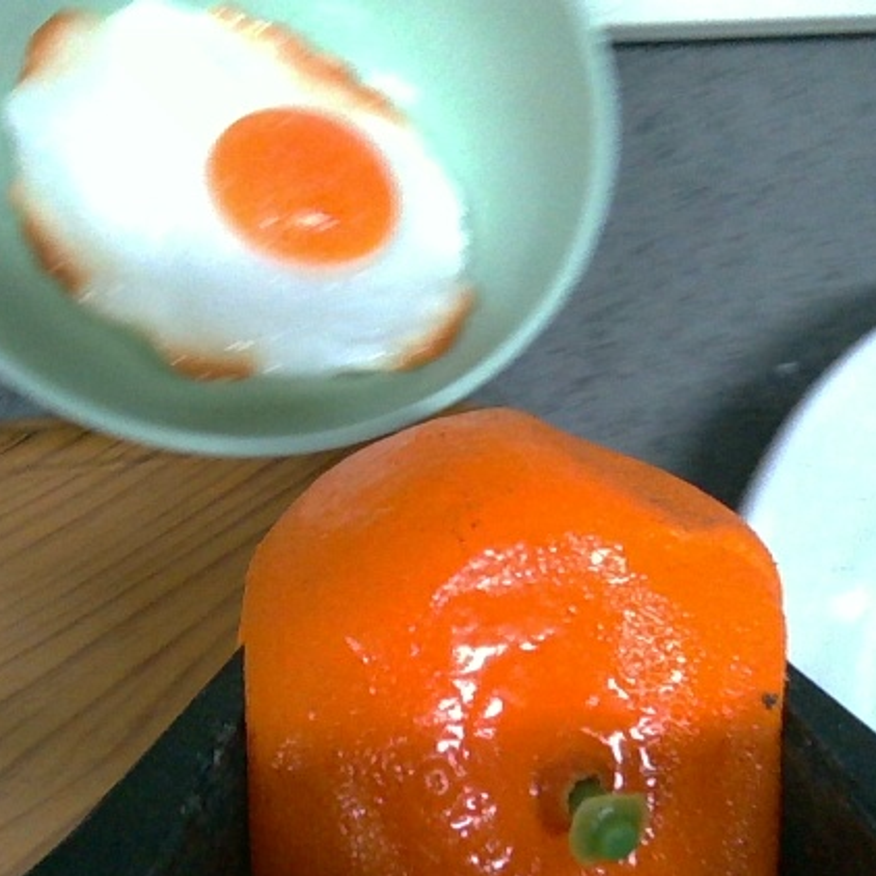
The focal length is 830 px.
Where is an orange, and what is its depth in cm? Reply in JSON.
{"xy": [503, 621], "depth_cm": 7.4}
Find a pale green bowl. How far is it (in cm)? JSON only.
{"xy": [513, 104], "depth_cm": 17.5}
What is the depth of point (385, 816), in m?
0.073
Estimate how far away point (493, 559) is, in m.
0.075
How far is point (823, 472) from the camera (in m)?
0.182
